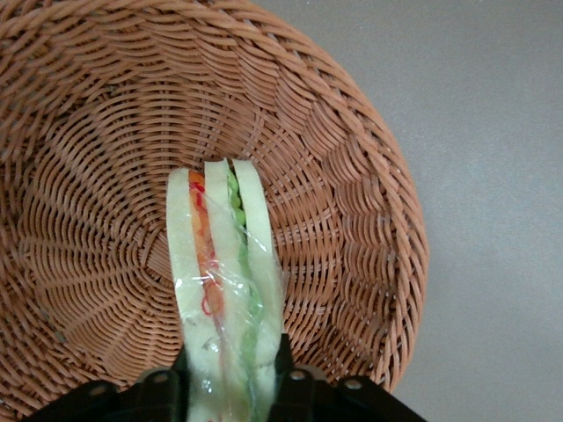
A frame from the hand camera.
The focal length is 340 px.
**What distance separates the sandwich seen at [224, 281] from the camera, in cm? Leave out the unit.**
15.2

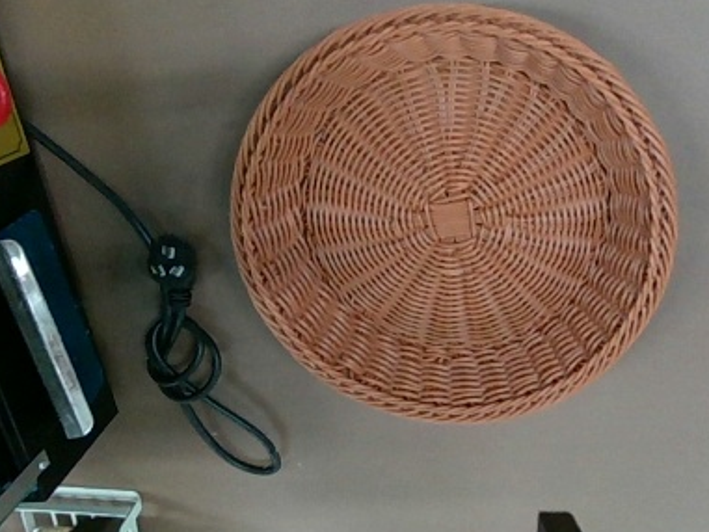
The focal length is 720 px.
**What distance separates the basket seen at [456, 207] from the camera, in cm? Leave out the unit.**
50.3

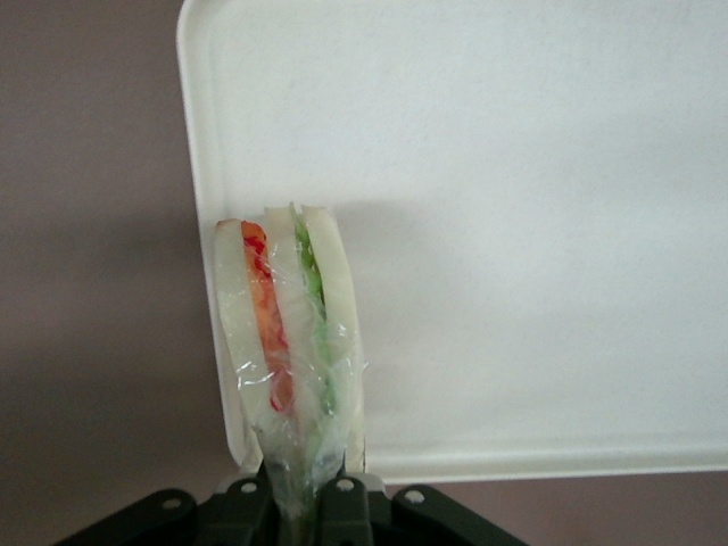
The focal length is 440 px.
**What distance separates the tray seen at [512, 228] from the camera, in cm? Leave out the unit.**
23.2

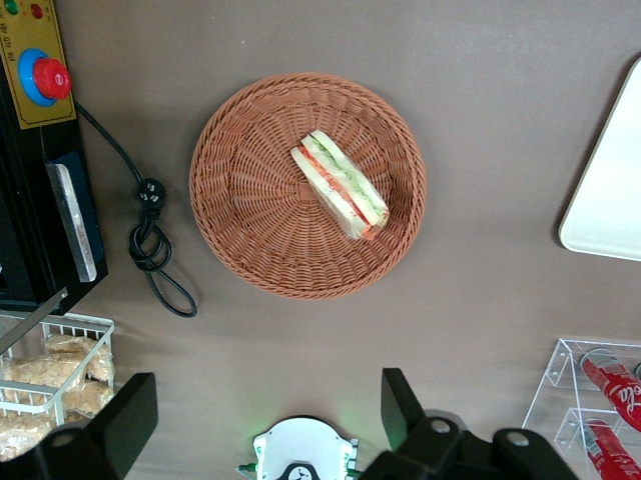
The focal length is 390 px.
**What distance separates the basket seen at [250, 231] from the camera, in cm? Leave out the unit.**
54.8

